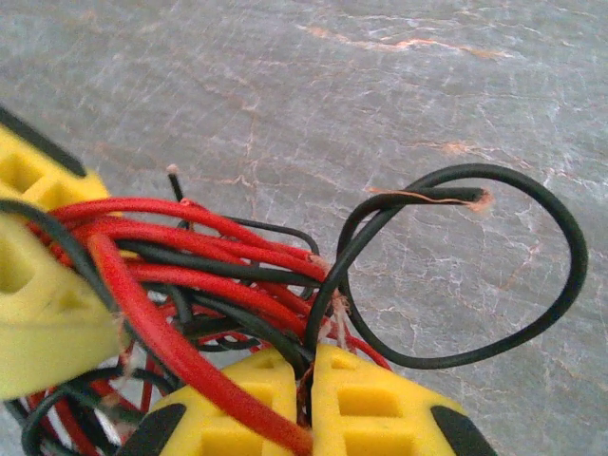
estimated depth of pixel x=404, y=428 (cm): 5.8
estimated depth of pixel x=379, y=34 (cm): 31.8
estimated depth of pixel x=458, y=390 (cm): 19.0
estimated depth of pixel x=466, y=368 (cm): 19.4
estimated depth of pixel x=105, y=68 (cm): 33.4
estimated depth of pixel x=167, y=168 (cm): 27.1
